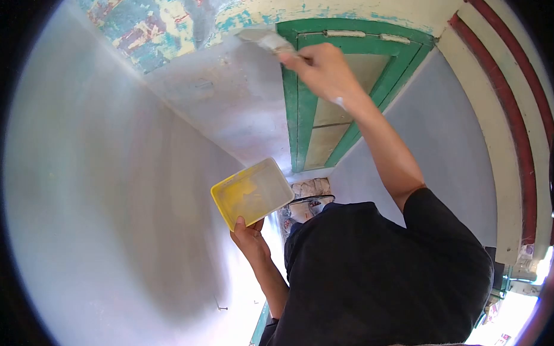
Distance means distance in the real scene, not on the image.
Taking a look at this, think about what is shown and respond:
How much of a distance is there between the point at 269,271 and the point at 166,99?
0.467 m

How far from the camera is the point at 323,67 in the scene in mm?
212

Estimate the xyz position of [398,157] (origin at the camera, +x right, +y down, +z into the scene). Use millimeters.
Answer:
(210, -27, 268)

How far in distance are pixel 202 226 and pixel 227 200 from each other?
122mm

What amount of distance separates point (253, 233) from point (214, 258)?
0.154 m

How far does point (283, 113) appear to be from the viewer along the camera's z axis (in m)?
0.554

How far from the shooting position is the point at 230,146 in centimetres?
75.1

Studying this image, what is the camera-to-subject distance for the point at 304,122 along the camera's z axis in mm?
675

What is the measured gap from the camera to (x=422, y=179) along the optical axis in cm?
29.0

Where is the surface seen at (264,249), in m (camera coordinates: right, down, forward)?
(-0.029, 0.177, 0.399)

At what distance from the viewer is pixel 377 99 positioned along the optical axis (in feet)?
1.737

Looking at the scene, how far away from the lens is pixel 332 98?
22.8 centimetres

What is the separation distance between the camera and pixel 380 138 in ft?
0.792

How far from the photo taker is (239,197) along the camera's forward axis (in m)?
0.438

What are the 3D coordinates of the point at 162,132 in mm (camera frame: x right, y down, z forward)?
(-267, -94, 360)

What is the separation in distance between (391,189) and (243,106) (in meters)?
0.420
